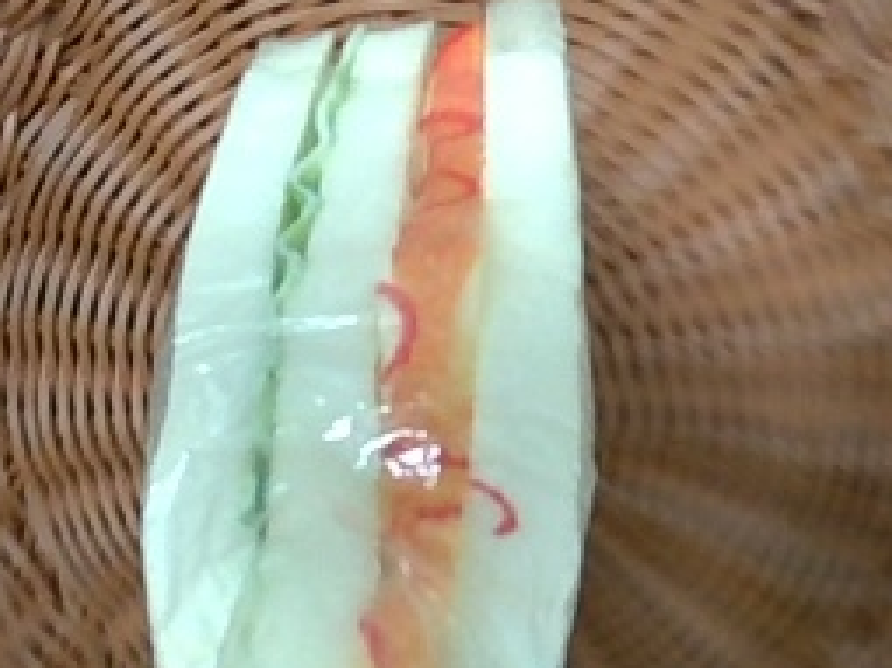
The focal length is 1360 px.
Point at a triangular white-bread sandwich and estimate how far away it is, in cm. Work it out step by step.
Pixel: (369, 536)
Edges: (145, 578), (578, 578)
Size in pixels = 578 − 145 = 433 px
Actual size ≈ 4.8 cm
Distance from the camera = focal length × actual size / size in pixels = 1360 × 4.8 / 433 = 15.1 cm
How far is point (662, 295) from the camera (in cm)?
29.6
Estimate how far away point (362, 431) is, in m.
0.157
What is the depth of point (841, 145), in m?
0.288
